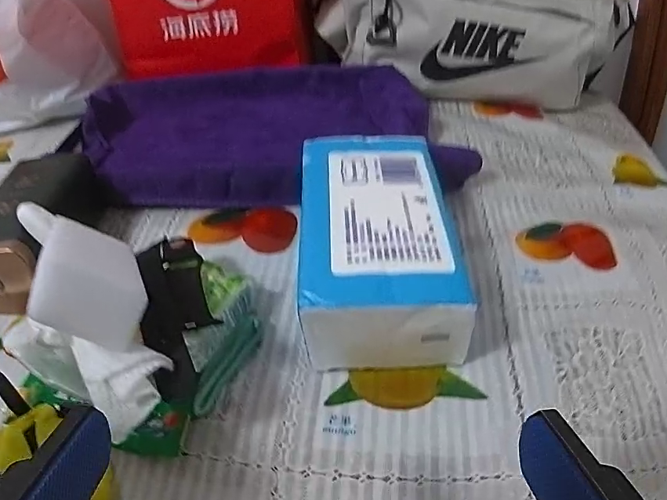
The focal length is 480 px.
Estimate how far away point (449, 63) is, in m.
0.477
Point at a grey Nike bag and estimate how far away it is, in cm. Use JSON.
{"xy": [464, 23], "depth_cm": 45.1}
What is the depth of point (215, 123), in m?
0.489
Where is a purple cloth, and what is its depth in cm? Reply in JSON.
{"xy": [194, 140], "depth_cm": 46.4}
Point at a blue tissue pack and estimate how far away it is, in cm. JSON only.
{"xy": [386, 295], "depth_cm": 23.2}
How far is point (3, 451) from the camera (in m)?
0.210
